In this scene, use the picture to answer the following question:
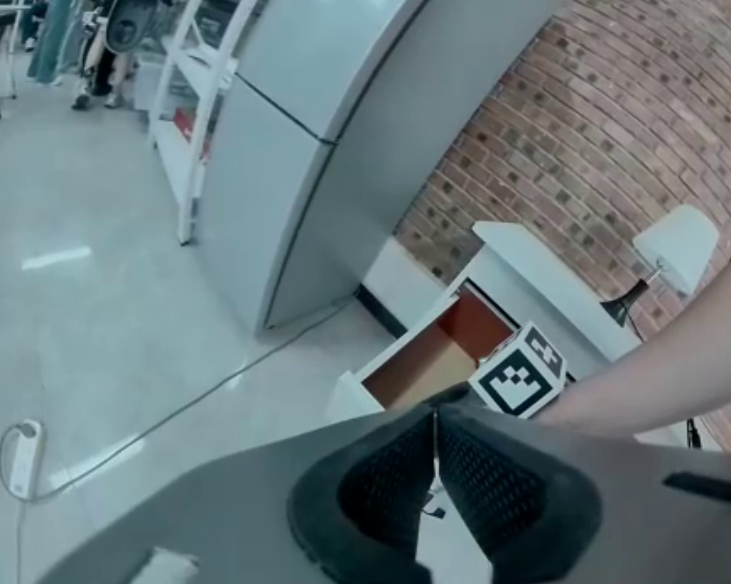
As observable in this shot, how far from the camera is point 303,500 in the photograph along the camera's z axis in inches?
1.92

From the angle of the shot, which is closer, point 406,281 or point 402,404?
point 402,404

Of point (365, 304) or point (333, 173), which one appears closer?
point (333, 173)

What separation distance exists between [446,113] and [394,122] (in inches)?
8.78

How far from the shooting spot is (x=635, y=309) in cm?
56.9

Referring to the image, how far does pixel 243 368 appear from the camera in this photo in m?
0.792

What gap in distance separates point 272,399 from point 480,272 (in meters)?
0.707

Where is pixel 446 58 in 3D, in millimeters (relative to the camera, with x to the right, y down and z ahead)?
(162, -567, 456)

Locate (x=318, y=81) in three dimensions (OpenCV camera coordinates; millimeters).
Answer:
(-116, -415, 431)

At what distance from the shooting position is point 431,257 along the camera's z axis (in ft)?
3.384

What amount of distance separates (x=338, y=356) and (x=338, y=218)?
0.526m

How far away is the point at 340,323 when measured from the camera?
1.107 meters

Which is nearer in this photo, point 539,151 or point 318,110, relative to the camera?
point 318,110

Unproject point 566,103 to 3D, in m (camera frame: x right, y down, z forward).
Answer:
(0.638, -0.647, 0.554)

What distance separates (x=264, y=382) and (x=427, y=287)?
27.73 inches

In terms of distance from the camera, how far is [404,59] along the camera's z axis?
411 mm

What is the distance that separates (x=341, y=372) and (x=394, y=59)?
94.3 cm

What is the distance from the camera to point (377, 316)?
1.212 metres

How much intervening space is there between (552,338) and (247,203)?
2.511 ft

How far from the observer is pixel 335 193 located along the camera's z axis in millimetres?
631

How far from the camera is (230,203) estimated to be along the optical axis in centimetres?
73.0
